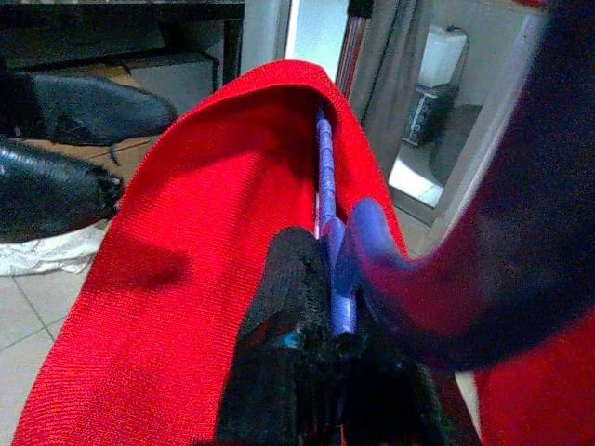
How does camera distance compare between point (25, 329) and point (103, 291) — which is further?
point (25, 329)

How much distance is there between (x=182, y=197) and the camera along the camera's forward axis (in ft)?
0.42

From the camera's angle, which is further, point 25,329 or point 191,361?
point 25,329

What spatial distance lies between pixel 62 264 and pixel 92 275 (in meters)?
1.15

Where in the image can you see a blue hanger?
(326,200)

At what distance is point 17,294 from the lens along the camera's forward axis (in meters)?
1.01

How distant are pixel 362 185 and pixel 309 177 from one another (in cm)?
2.6

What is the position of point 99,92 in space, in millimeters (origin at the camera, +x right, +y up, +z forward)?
(-84, 54, 162)

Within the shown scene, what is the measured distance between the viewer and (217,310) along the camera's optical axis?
0.12m

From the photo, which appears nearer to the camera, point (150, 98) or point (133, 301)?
point (133, 301)

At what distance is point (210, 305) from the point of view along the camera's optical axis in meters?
0.12

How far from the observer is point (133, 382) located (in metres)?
0.10

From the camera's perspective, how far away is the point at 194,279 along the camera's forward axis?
119 millimetres

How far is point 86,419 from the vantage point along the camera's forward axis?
9.2 centimetres

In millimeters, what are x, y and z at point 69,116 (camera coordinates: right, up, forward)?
(-98, 44, 164)

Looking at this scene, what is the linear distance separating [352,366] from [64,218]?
0.08 m

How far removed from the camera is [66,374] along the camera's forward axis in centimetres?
9.7

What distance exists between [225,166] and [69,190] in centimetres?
5.4
